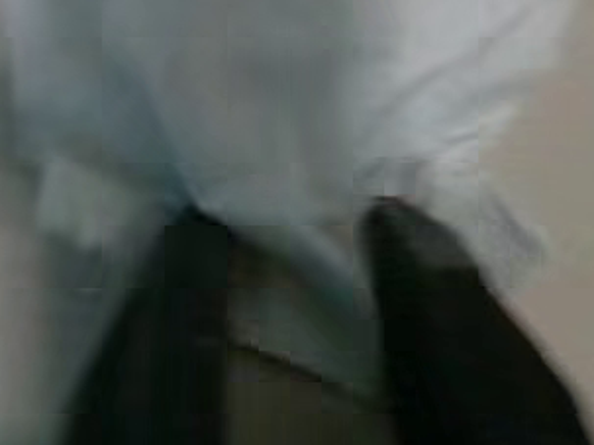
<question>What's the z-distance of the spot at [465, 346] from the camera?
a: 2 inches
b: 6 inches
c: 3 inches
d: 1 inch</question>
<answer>c</answer>
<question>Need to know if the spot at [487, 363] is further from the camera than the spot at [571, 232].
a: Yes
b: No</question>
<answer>b</answer>
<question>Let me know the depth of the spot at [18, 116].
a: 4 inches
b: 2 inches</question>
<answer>a</answer>
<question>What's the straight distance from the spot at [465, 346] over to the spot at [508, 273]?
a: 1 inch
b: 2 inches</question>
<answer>a</answer>
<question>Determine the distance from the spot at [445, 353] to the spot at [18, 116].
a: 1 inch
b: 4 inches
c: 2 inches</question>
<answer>c</answer>
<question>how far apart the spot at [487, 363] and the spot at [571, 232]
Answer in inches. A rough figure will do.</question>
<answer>2 inches</answer>
